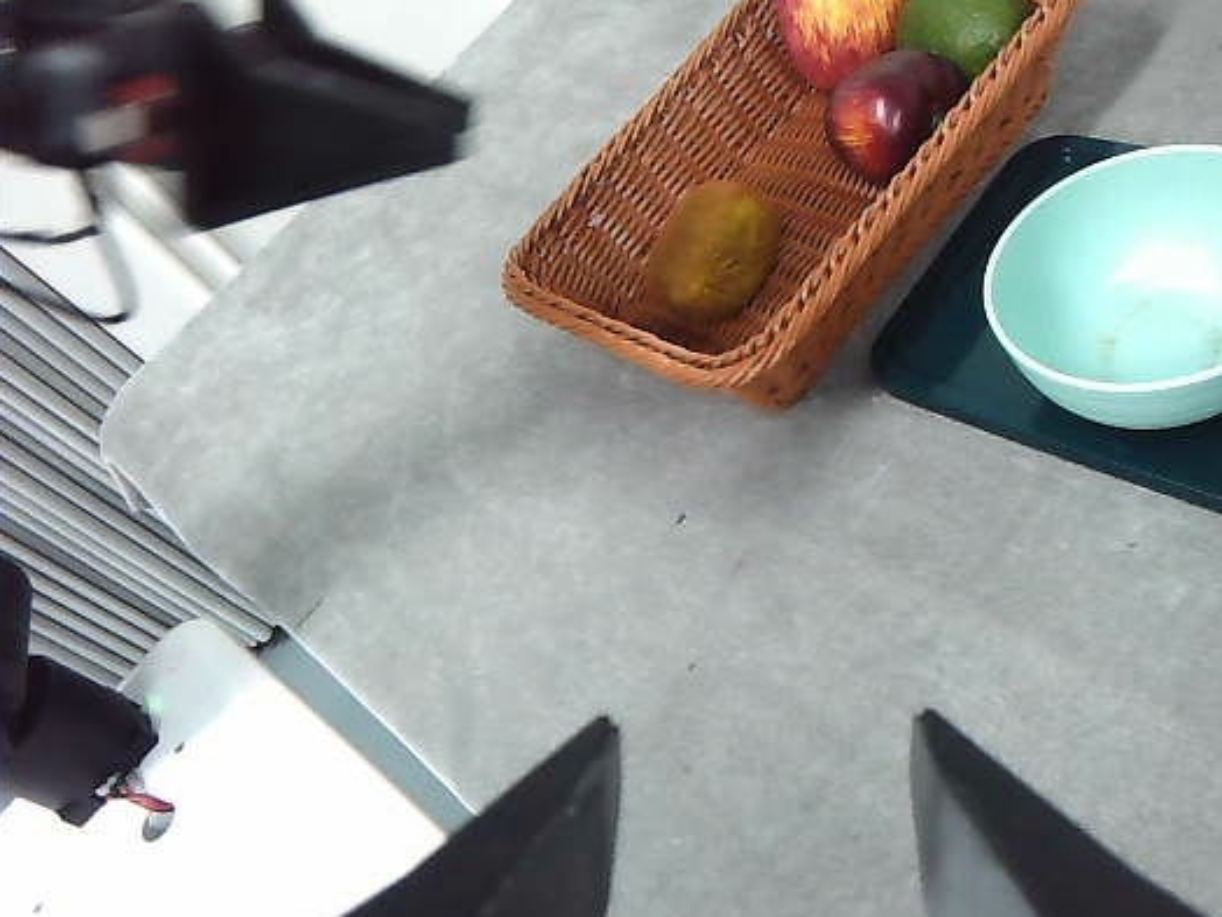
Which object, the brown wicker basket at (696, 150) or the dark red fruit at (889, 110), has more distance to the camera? Of the brown wicker basket at (696, 150) and the dark red fruit at (889, 110), the more distant from the viewpoint is the brown wicker basket.
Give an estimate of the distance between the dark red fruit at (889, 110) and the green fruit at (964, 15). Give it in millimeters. The green fruit at (964, 15) lies at a distance from the dark red fruit at (889, 110) of about 64 mm.
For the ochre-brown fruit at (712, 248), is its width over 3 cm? Yes
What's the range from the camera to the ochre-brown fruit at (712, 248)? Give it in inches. In this image, the depth of the ochre-brown fruit at (712, 248) is roughly 19.4 in.
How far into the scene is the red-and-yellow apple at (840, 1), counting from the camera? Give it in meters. The distance between the lens and the red-and-yellow apple at (840, 1) is 0.536 m.
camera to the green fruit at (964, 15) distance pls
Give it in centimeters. The distance from the camera to the green fruit at (964, 15) is 50.2 cm.
